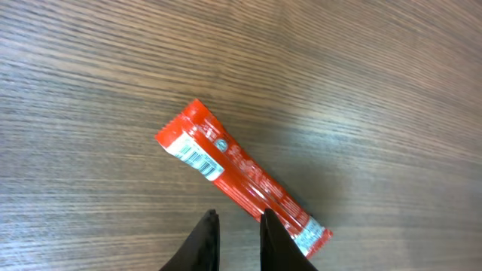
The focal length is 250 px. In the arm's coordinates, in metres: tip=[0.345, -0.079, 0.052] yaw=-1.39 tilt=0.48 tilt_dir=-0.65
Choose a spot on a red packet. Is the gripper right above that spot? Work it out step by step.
Red packet: at (194, 138)
Going straight down, the gripper lands at: (205, 178)
Error right in the image ≈ -0.007 m
Error up in the image ≈ 0.026 m
Image right, in the arm's axes = (cos(yaw), sin(yaw)) = (cos(-1.39), sin(-1.39)) = (0.180, -0.984)
Image up, in the arm's axes = (-sin(yaw), cos(yaw)) = (0.984, 0.180)
Move = error right × image right + error up × image up = -0.007 × (0.180, -0.984) + 0.026 × (0.984, 0.180) = (0.024, 0.012) m
New position = tip + move = (0.345, -0.079) + (0.024, 0.012) = (0.369, -0.067) m
Length of the move = √(0.024² + 0.012²) = 0.027 m
Lined up (within 0.02 m)? 0.027 ≥ 0.02, so no
